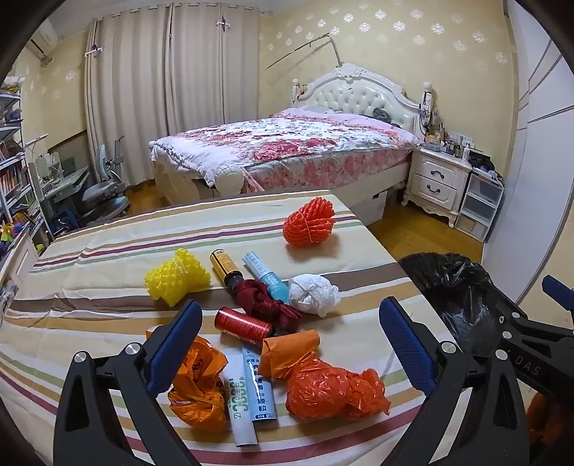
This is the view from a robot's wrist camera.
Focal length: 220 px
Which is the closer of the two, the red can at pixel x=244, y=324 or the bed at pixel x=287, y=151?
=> the red can
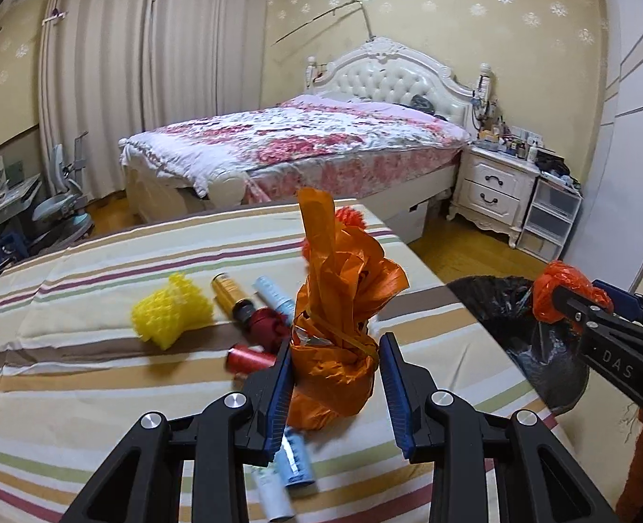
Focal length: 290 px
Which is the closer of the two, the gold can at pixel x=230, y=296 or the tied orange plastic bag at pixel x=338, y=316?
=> the tied orange plastic bag
